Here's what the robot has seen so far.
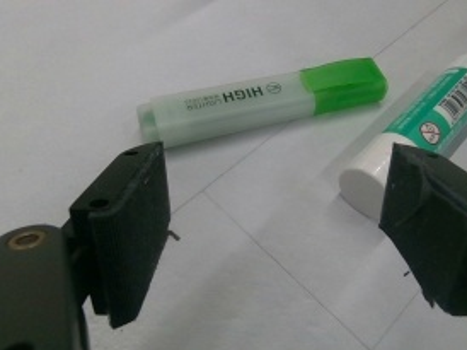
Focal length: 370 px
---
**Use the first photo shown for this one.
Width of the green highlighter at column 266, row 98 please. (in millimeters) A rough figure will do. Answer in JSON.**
{"estimate_mm": 23}

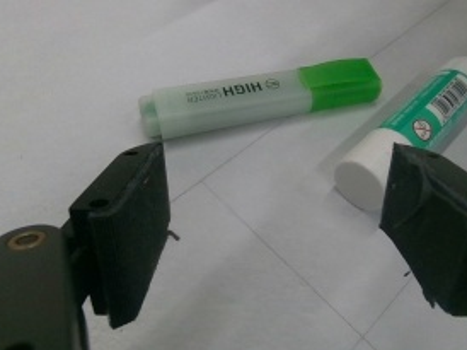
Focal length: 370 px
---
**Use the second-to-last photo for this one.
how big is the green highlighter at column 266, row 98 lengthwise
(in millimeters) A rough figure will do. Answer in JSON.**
{"estimate_mm": 118}

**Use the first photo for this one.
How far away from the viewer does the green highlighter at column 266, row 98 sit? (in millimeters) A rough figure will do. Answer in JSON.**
{"estimate_mm": 172}

